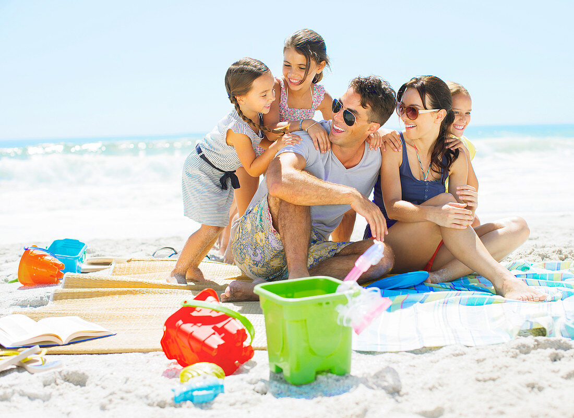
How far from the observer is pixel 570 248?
4.13 m

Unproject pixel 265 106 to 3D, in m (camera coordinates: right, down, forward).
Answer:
(-0.15, -0.72, 3.29)

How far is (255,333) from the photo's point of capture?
2326mm

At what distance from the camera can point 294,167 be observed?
288 cm

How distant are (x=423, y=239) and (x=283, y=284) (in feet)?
4.61

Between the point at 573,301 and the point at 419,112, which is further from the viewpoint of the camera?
the point at 419,112

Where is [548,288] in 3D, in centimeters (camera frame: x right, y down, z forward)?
(155, 47, 276)

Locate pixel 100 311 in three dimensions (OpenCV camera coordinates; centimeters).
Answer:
(-109, 60, 273)

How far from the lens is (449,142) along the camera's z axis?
3.21 m

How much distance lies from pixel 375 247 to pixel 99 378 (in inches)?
50.8

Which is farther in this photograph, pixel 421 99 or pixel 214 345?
pixel 421 99

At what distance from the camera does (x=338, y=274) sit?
9.68 feet

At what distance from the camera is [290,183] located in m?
2.75

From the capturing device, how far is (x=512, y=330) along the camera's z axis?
2.12 m

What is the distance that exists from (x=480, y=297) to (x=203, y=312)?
4.90ft

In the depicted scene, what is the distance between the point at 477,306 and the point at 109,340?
188 cm

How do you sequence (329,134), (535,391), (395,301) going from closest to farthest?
(535,391)
(395,301)
(329,134)

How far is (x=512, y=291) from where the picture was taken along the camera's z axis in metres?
2.59

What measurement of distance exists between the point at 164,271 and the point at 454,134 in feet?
8.30

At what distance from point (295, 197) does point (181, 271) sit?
125 centimetres

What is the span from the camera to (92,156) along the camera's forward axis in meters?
14.9

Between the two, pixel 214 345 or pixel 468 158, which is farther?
pixel 468 158

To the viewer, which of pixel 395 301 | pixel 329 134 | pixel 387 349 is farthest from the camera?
pixel 329 134
